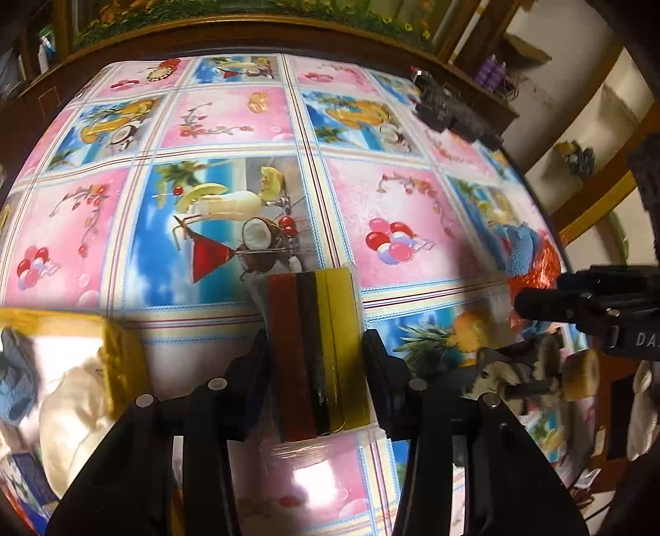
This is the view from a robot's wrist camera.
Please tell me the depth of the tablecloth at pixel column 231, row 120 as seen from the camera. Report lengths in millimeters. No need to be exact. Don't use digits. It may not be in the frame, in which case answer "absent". Two hundred seven millimetres
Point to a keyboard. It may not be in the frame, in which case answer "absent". absent
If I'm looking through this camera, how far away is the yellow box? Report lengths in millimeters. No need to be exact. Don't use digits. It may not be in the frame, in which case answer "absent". Eighty-one millimetres
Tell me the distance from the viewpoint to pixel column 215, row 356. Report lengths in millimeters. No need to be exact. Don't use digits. One hundred twenty-two millimetres
